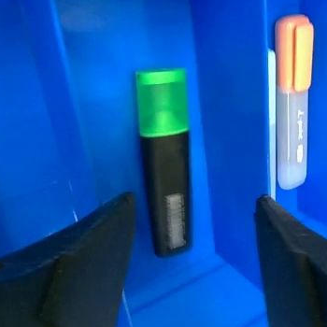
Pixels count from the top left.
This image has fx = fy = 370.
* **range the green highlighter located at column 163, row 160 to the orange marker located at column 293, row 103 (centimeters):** 10
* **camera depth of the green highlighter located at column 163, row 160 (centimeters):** 19
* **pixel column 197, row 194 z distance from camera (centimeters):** 23
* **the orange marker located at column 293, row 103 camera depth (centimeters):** 23
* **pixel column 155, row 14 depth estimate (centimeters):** 18
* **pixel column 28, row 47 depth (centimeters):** 16
